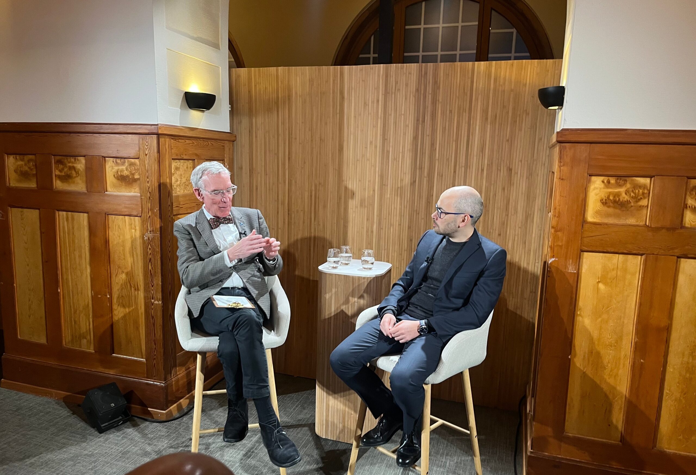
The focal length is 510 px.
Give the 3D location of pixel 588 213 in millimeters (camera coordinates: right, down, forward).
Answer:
(1108, -112, 2357)

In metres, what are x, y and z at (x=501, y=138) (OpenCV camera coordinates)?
(0.91, -0.59, 3.03)

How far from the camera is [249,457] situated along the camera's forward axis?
2709 mm

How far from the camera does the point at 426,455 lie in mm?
2209

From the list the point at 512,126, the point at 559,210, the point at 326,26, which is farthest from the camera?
the point at 326,26

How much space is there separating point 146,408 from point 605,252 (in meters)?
2.72

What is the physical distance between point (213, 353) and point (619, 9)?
308 cm

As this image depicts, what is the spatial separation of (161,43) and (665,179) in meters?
2.65

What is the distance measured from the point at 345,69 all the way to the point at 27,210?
7.26 feet

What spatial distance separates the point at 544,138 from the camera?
116 inches

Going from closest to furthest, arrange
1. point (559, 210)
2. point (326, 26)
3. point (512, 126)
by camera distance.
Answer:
point (559, 210) < point (512, 126) < point (326, 26)

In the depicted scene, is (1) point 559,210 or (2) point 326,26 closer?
(1) point 559,210

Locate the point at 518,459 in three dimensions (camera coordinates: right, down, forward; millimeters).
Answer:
(916, 1193, 2752)

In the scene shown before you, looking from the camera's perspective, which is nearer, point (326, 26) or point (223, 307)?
point (223, 307)

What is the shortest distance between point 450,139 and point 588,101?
95 cm

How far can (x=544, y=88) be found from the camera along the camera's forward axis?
8.34ft

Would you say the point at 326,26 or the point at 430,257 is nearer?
the point at 430,257

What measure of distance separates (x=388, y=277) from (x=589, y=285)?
103 cm

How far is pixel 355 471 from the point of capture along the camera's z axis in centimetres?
265

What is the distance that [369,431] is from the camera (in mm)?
2410

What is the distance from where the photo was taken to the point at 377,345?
94.9 inches

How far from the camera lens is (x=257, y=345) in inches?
97.3

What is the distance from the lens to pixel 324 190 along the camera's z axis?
3.42 metres
